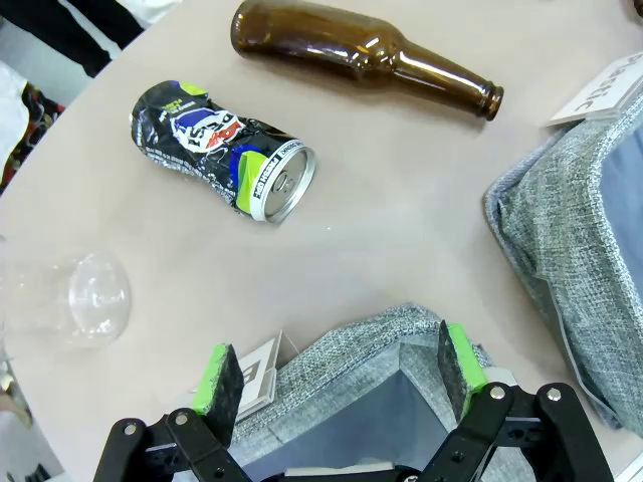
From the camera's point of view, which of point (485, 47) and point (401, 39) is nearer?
point (401, 39)

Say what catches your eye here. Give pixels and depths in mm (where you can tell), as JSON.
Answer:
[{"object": "dark blue can", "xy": [226, 152], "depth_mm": 211}, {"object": "Bottle bin", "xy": [346, 344]}]

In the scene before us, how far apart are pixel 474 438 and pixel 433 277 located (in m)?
0.168

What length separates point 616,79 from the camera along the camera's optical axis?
184mm

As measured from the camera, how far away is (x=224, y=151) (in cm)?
21.2

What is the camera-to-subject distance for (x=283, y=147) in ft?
0.659

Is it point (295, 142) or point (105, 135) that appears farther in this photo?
point (105, 135)

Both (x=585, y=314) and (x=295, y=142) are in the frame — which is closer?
(x=585, y=314)

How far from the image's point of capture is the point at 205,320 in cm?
25.3

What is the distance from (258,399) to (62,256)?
248 millimetres

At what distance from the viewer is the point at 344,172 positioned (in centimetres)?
24.7

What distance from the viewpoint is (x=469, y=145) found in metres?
0.235

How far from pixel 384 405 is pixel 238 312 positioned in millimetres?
119

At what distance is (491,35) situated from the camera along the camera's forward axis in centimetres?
24.0

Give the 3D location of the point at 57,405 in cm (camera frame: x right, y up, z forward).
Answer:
(-26.4, -15.9, 27.1)

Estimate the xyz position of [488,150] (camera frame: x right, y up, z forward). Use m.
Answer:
(0.118, 0.068, 0.233)

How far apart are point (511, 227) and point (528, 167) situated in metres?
0.057

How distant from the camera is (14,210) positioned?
0.302 meters
